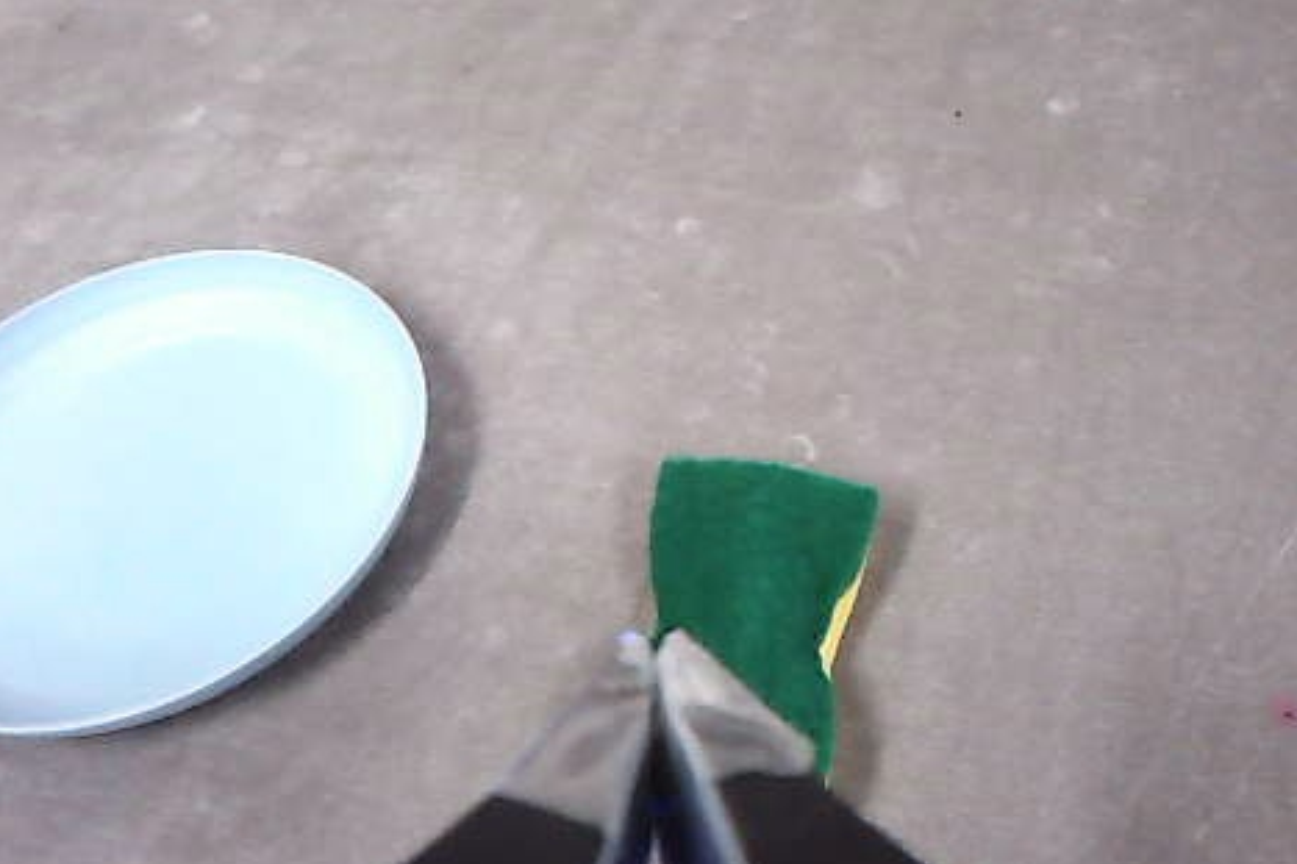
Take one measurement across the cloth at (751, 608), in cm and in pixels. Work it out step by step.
True span ≈ 6.0 cm
Edges: (650, 589), (849, 627)
Span in pixels = √((849 − 650)² + (627 − 589)²) = 203 px
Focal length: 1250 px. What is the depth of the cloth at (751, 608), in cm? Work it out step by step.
Depth = focal length × true span ÷ span in pixels = 1250 × 6.0 ÷ 203 = 36.9 cm
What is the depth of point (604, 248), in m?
0.499
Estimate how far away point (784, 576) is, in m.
0.354
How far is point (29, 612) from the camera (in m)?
0.411
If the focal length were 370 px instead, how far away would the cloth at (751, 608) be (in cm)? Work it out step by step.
Depth = focal length × true span ÷ span in pixels = 370 × 6.0 ÷ 203 = 10.9 cm
